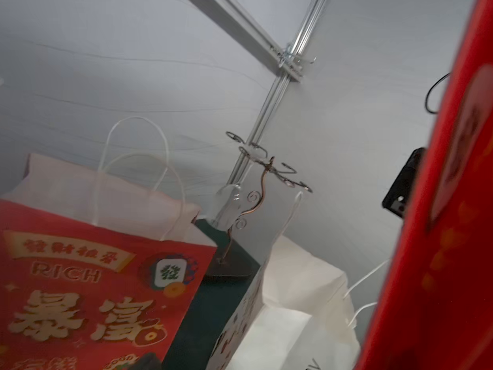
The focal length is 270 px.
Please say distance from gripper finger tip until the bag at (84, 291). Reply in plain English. roughly 29.7 centimetres
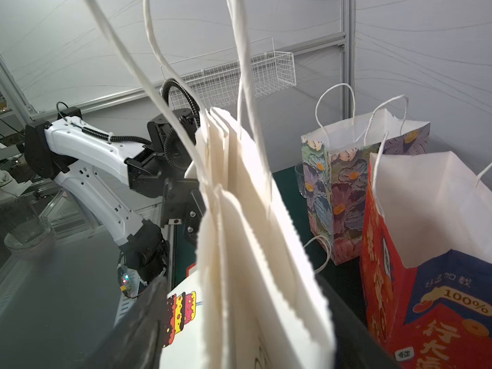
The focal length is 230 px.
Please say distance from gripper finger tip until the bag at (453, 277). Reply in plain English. roughly 26.9 centimetres
